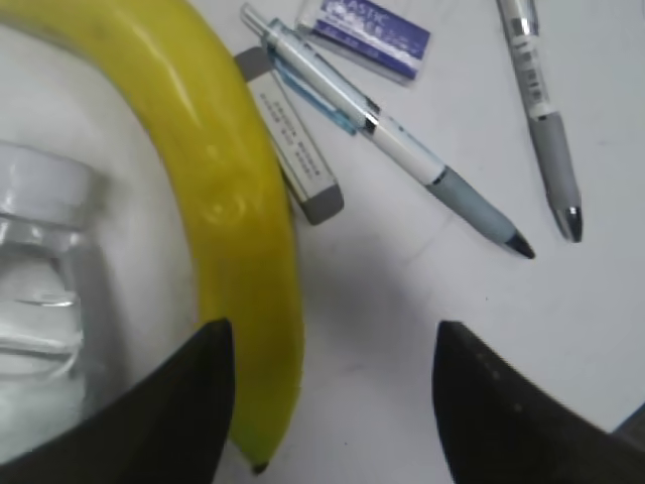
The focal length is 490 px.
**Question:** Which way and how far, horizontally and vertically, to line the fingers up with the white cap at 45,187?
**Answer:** left by 0.079 meters, up by 0.036 meters

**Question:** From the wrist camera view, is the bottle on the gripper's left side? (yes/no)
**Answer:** yes

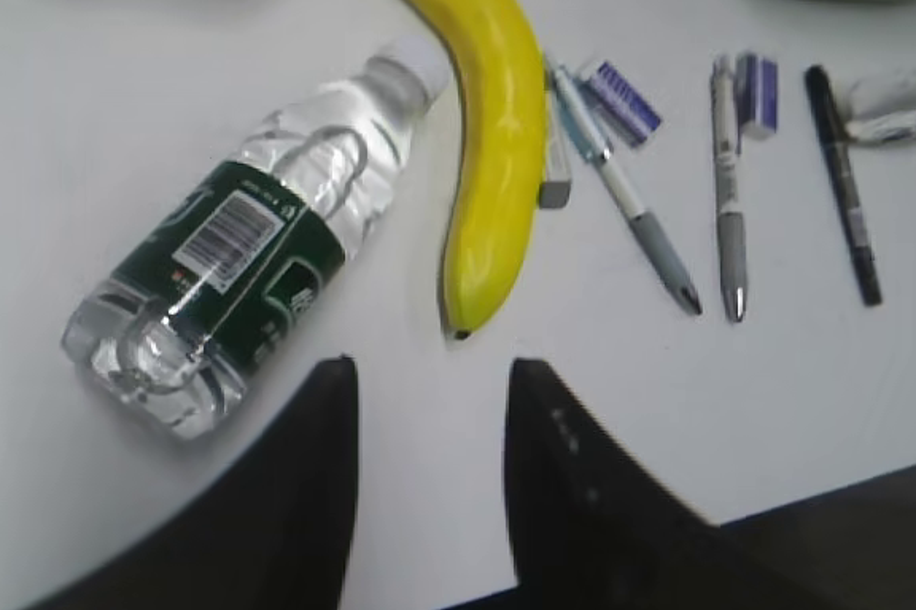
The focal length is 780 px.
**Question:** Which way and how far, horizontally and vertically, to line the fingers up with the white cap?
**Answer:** left by 0.004 meters, up by 0.011 meters

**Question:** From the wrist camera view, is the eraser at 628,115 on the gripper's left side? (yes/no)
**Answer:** no

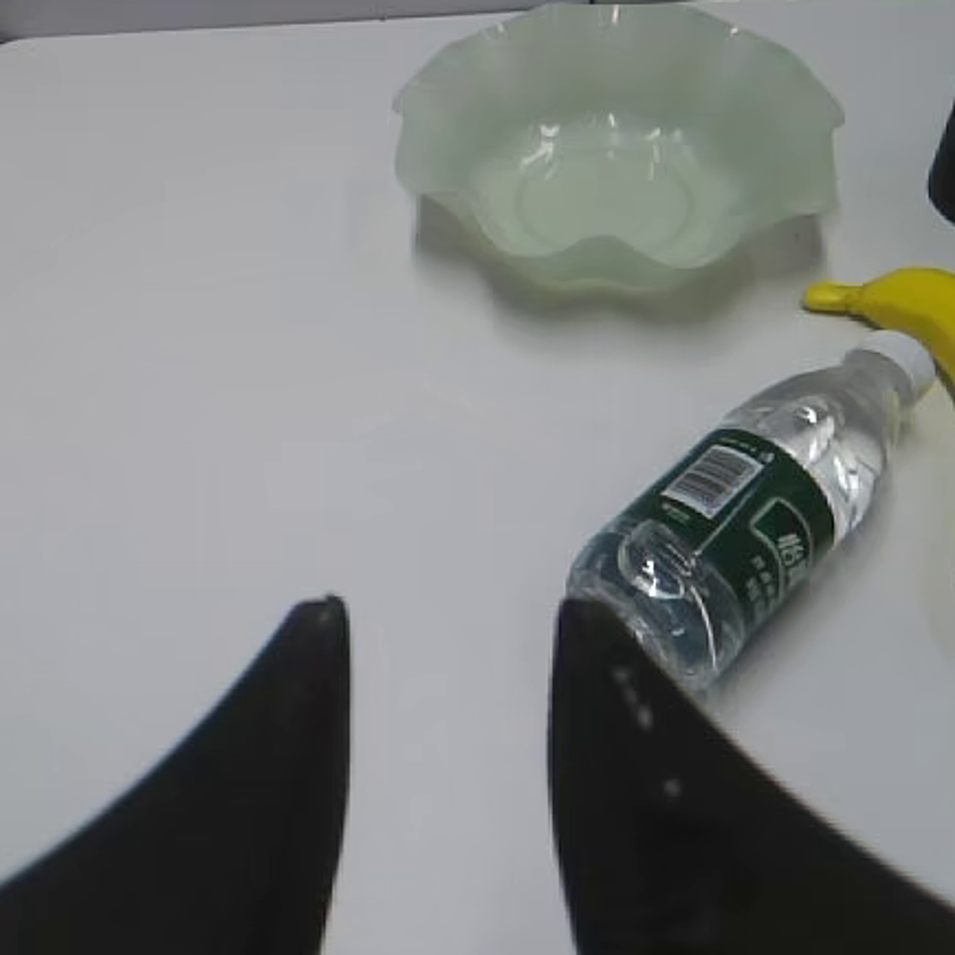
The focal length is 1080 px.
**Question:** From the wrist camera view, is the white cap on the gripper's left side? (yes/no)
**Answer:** no

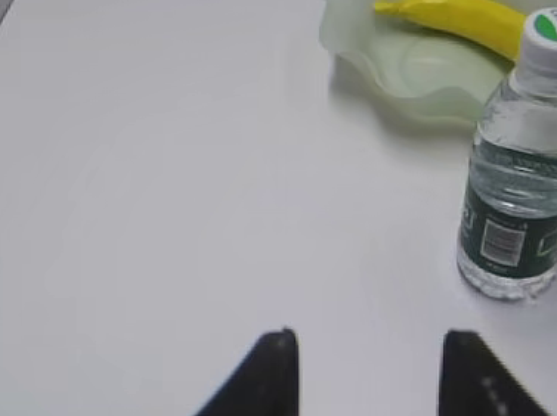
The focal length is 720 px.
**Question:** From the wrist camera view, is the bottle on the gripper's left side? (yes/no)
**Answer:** no

